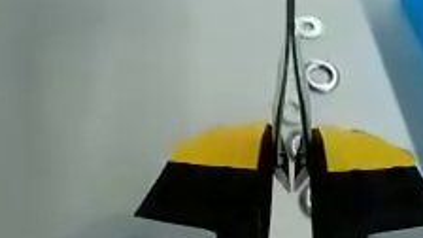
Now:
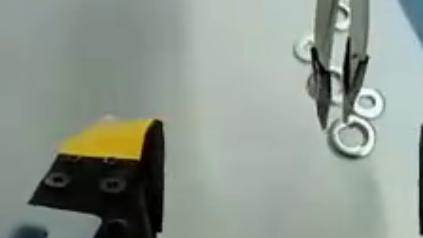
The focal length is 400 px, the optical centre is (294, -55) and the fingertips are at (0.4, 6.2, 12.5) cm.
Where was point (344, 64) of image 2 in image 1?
[303, 128]
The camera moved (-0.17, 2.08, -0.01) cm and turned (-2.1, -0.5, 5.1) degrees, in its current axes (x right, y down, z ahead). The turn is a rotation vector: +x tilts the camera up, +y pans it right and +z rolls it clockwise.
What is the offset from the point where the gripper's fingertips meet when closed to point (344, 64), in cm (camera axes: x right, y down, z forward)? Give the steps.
In image 1: (303, 128)
Lens distortion: too large to triangulate
Estimated depth ~ 10.3 cm
Right of the camera = (x - centre x) * depth / focal length = (344 - 294) * 10.3 / 400 = 1.3 cm
Down from the camera = (y - centre y) * depth / focal length = (64 - (-55)) * 10.3 / 400 = 3.1 cm
From the fingertips = (right, down, depth) - fingertips = (1.3, 3.1, 10.3) - (0.4, 6.2, 12.5) = (0.9, -3.1, -2.2) cm
Between the fingers? no
